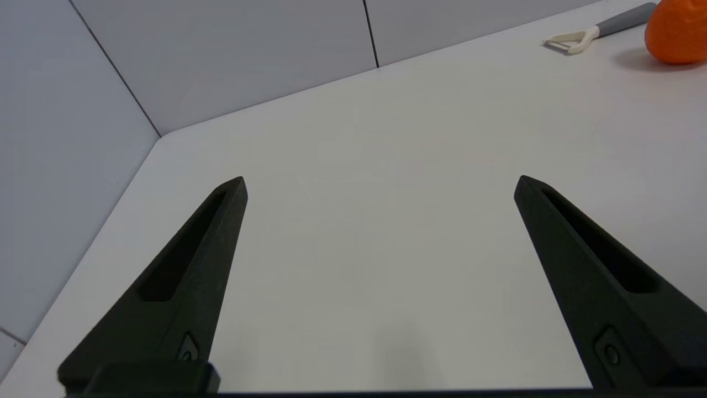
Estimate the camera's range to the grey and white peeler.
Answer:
Roughly 50.2 cm.
